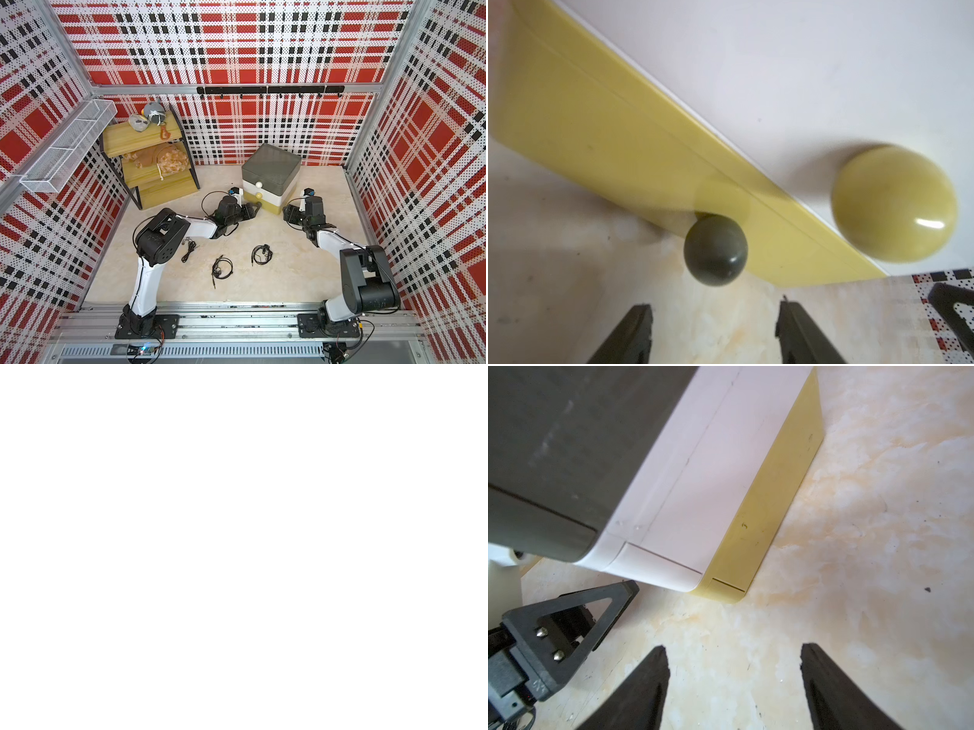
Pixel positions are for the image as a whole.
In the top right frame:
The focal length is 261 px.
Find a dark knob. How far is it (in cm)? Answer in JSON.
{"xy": [716, 256], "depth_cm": 10.2}
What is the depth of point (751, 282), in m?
0.17
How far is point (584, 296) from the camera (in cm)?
10.4
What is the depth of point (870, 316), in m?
0.28
